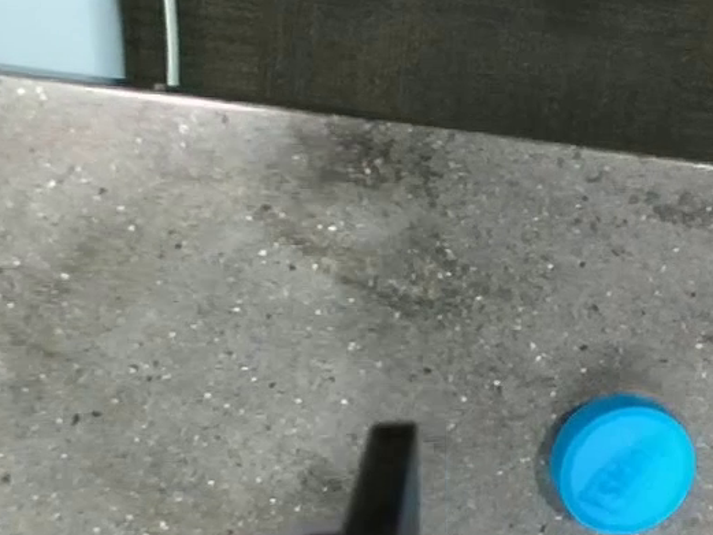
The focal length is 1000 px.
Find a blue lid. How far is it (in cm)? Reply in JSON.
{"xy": [624, 464], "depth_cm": 51.6}
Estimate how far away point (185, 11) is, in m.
1.247
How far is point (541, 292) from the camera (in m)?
0.497
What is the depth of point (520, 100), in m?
1.362
